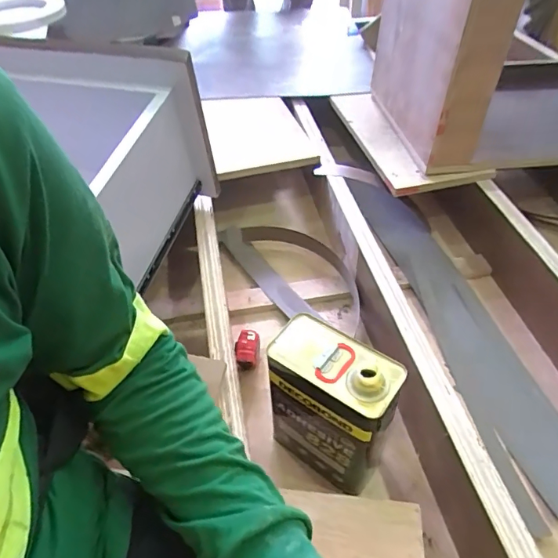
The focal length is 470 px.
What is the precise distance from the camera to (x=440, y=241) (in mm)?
1102

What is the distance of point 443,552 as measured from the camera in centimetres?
65.0

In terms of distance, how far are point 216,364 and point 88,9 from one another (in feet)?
4.840

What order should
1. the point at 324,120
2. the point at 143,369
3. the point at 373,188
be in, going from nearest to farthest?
the point at 143,369, the point at 373,188, the point at 324,120

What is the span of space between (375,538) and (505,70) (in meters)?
1.016

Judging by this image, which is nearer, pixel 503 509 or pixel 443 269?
pixel 503 509

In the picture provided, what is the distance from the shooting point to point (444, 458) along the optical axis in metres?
0.646

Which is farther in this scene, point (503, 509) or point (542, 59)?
point (542, 59)

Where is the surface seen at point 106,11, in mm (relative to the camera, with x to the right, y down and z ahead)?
(-587, -914, 1574)

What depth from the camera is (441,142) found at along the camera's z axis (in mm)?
907

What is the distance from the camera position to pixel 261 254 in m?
1.083

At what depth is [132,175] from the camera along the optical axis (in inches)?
33.14

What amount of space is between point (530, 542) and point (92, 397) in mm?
491

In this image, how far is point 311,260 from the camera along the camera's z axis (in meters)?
1.043

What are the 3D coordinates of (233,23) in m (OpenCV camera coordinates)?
(-0.156, -0.871, 1.572)

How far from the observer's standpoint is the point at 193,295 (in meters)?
0.953

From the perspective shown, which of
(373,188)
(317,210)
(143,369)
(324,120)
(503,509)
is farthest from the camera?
(324,120)

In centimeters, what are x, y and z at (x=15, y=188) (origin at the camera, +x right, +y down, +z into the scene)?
(-13.3, -4.6, 23.4)

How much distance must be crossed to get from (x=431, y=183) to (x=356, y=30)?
0.914 metres

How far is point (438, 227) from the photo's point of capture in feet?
3.664

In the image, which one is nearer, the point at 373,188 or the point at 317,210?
the point at 373,188

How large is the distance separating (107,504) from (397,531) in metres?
0.310

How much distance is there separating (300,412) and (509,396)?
404 mm
